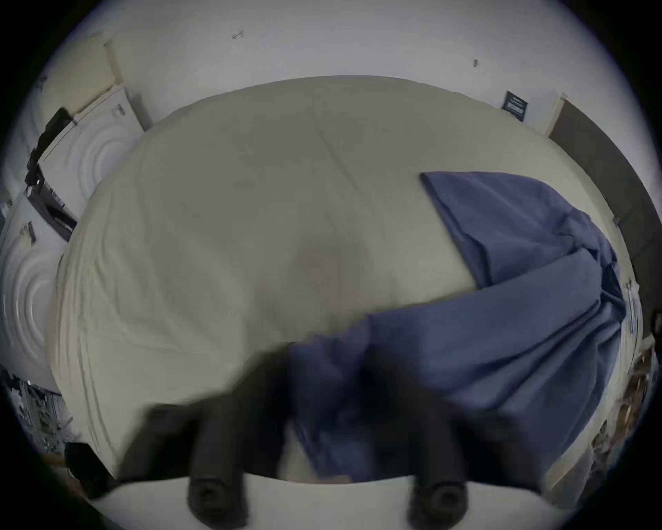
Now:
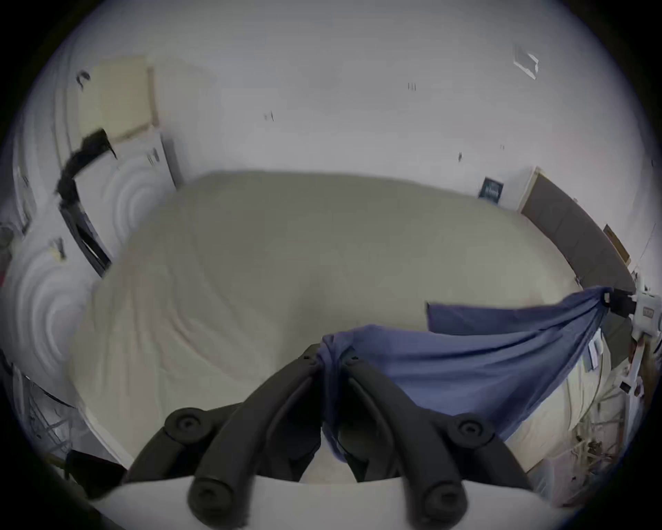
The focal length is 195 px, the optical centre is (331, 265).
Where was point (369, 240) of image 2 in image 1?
[365, 111]
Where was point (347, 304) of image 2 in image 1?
[324, 174]
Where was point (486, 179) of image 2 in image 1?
[508, 93]
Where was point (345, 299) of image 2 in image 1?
[321, 168]
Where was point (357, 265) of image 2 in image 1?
[346, 130]
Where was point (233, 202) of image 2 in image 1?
[194, 118]
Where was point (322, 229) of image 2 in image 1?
[296, 108]
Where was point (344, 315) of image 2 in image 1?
[316, 190]
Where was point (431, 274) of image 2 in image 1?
[468, 151]
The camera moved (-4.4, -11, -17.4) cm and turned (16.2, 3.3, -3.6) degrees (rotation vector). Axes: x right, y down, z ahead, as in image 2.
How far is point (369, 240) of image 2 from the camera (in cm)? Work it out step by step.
Same point in image 1: (365, 111)
Lens distortion: too large to triangulate
Estimated depth ≈ 50.4 cm
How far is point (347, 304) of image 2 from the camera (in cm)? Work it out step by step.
Same point in image 1: (324, 174)
Lens distortion: too large to triangulate
Estimated depth ≈ 36.9 cm
